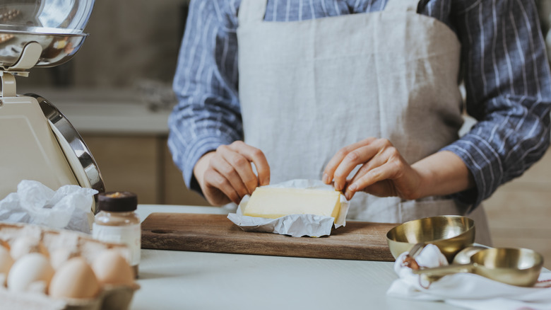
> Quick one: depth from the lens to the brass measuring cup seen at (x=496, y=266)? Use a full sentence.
The range from the camera to the brass measuring cup seen at (x=496, y=266) is 0.917m.
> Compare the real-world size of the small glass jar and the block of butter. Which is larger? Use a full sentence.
Of the two objects, the small glass jar and the block of butter, the larger is the block of butter.
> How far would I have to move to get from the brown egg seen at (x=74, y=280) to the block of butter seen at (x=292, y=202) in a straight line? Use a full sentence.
The actual distance between the brown egg seen at (x=74, y=280) and the block of butter seen at (x=292, y=202) is close to 0.453m.
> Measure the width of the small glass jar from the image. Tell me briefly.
The small glass jar measures 0.051m across.
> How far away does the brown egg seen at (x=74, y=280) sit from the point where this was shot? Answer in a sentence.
The camera's distance to the brown egg seen at (x=74, y=280) comes out to 0.753m.
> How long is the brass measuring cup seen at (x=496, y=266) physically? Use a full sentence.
Taking its longest dimension, the brass measuring cup seen at (x=496, y=266) measures about 0.133m.
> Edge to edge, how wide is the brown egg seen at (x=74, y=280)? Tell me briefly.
In reality, the brown egg seen at (x=74, y=280) is 0.040m wide.
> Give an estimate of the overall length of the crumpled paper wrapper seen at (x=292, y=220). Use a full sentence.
Lengthwise, the crumpled paper wrapper seen at (x=292, y=220) comes in at around 0.149m.
